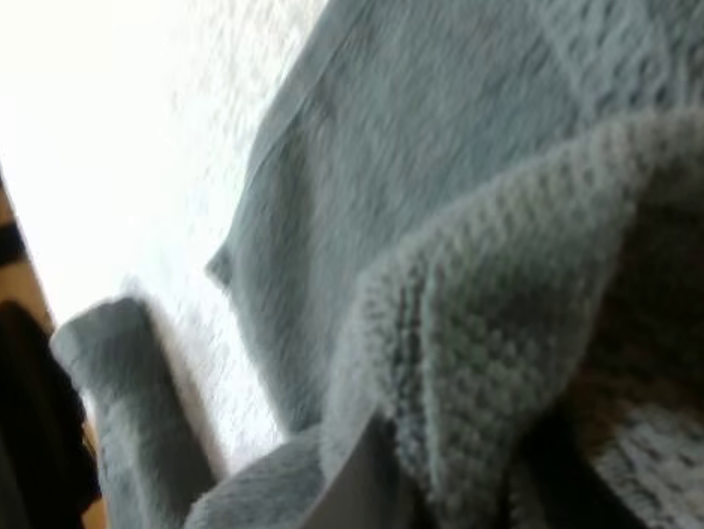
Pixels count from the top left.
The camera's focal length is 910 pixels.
the point at (125, 135) z-depth: 0.446 m
range to the point at (146, 438): 0.473 m
far object the point at (235, 435) vs the point at (298, 3): the point at (235, 435)
